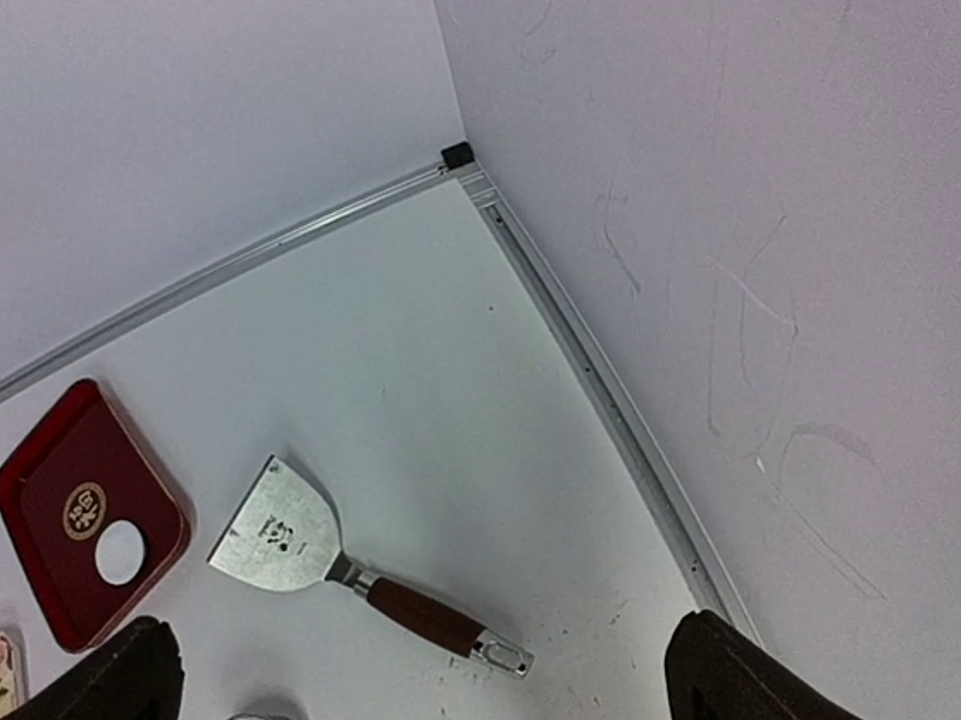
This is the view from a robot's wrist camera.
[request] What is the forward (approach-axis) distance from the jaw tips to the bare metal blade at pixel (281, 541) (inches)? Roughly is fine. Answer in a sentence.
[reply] The forward offset of the bare metal blade at pixel (281, 541) from the gripper's fingertips along the tool axis is 10 in.
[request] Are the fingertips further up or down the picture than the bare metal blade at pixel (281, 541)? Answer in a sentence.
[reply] The fingertips are further down in the picture.
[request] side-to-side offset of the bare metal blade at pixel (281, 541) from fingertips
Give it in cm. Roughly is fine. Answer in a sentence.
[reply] To line the gripper up with the bare metal blade at pixel (281, 541), it needs to move 11 cm to the left.
